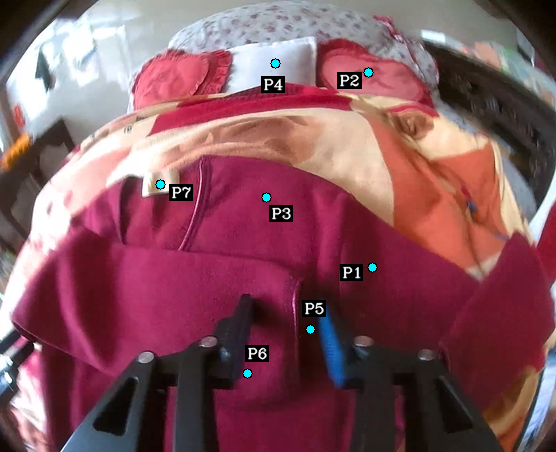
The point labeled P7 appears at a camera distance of 161 mm.
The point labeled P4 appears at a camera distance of 475 mm.
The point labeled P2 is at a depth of 476 mm.
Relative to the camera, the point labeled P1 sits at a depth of 125 mm.
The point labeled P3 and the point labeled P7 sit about 98 mm from each other.
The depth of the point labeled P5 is 110 mm.
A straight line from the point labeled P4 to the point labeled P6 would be 730 mm long.
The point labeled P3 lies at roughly 145 mm from the camera.
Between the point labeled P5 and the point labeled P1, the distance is 54 mm.
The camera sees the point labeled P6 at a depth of 98 mm.
